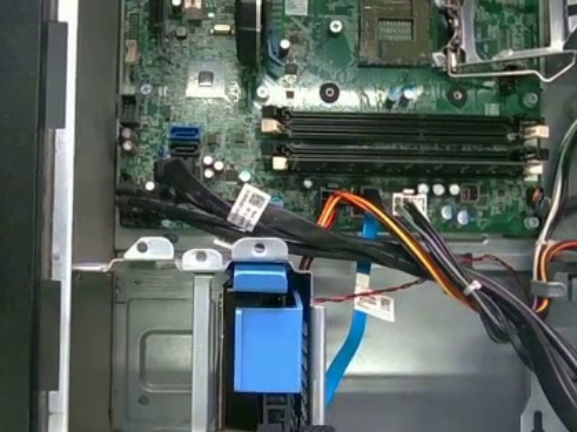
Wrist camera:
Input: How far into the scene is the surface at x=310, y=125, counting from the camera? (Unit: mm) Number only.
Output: 309
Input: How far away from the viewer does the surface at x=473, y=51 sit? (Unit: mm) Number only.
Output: 322
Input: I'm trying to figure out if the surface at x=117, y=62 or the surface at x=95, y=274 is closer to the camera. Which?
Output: surface at x=95, y=274
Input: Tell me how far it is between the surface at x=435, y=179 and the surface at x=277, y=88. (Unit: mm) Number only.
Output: 103
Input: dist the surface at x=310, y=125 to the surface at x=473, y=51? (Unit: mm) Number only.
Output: 104
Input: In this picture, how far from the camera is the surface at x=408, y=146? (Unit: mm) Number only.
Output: 314
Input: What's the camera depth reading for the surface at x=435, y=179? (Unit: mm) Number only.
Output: 313
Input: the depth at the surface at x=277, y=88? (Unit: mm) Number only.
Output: 318
